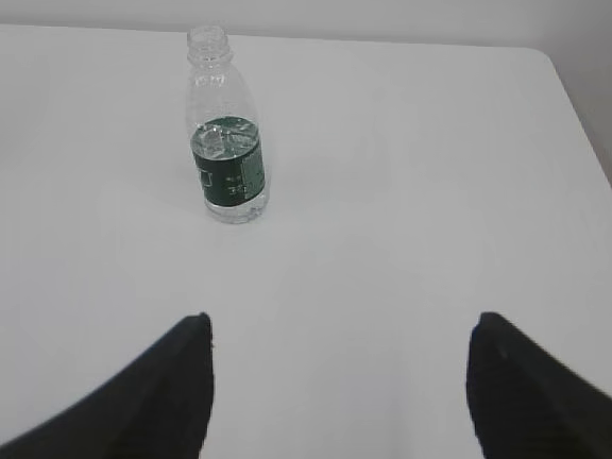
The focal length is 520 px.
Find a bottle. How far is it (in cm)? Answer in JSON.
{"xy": [223, 129], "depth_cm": 41.2}
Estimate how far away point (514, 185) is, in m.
0.526
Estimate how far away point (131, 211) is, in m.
0.477
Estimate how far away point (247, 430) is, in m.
0.345
